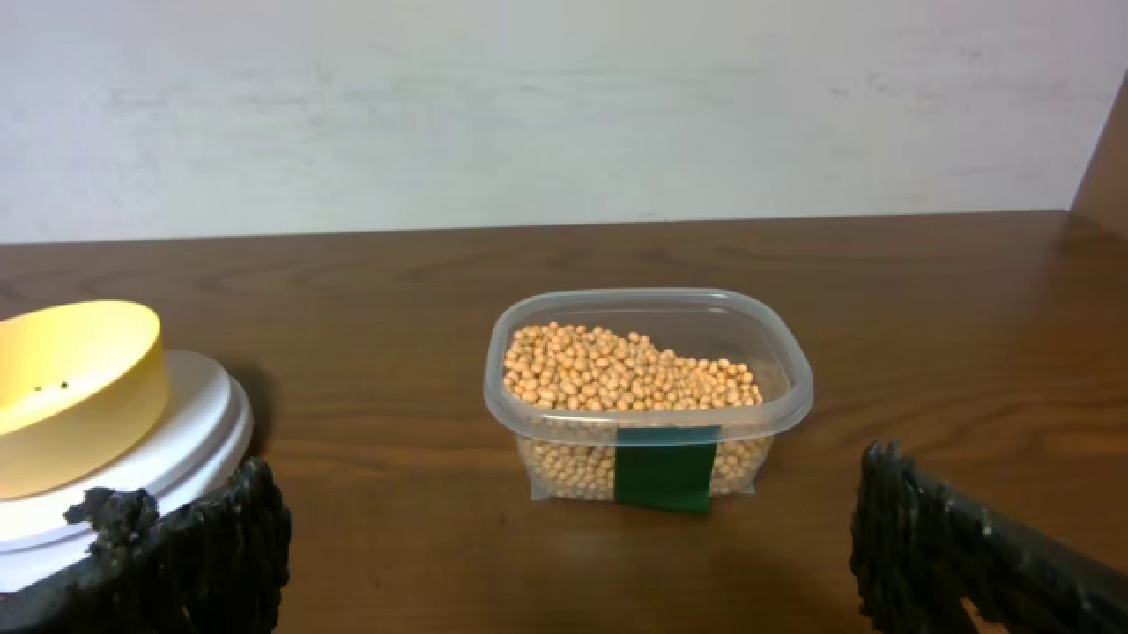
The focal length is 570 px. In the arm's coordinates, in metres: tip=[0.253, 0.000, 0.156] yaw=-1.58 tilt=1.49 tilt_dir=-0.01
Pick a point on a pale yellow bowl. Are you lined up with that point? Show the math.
Pale yellow bowl: pixel (111, 405)
Spot straight below the gripper: below the picture
Offset right in the picture ≈ -0.210 m
Offset up in the picture ≈ 0.141 m
Picture right, in the arm's axes = (cos(yaw), sin(yaw)) = (cos(-1.58), sin(-1.58)) = (-0.009, -1.000)
Picture up, in the arm's axes = (-sin(yaw), cos(yaw)) = (1.000, -0.009)
Move = offset right × picture right + offset up × picture up = -0.210 × (-0.009, -1.000) + 0.141 × (1.000, -0.009) = (0.143, 0.209) m
New position = tip + move = (0.253, 0.000) + (0.143, 0.209) = (0.396, 0.209) m
Length of the move = √(0.143² + 0.209²) = 0.253 m
Lined up (within 0.02 m)? 0.253 ≥ 0.02, so no
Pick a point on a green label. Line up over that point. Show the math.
Green label: pixel (663, 472)
Spot straight below the gripper: below the picture
Offset right in the picture ≈ 0.044 m
Offset up in the picture ≈ 0.132 m
Picture right, in the arm's axes = (cos(yaw), sin(yaw)) = (cos(-1.58), sin(-1.58)) = (-0.009, -1.000)
Picture up, in the arm's axes = (-sin(yaw), cos(yaw)) = (1.000, -0.009)
Move = offset right × picture right + offset up × picture up = 0.044 × (-0.009, -1.000) + 0.132 × (1.000, -0.009) = (0.132, -0.045) m
New position = tip + move = (0.253, 0.000) + (0.132, -0.045) = (0.385, -0.045) m
Length of the move = √(0.132² + (-0.045)²) = 0.139 m
Lined up already (within 0.02 m)? 0.139 ≥ 0.02, so no
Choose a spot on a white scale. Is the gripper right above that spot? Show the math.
White scale: pixel (182, 460)
Spot straight below the gripper: below the picture
Offset right in the picture ≈ -0.194 m
Offset up in the picture ≈ 0.145 m
Picture right, in the arm's axes = (cos(yaw), sin(yaw)) = (cos(-1.58), sin(-1.58)) = (-0.009, -1.000)
Picture up, in the arm's axes = (-sin(yaw), cos(yaw)) = (1.000, -0.009)
Move = offset right × picture right + offset up × picture up = -0.194 × (-0.009, -1.000) + 0.145 × (1.000, -0.009) = (0.147, 0.193) m
New position = tip + move = (0.253, 0.000) + (0.147, 0.193) = (0.400, 0.193) m
Length of the move = √(0.147² + 0.193²) = 0.243 m
Lined up (within 0.02 m)? 0.243 ≥ 0.02, so no
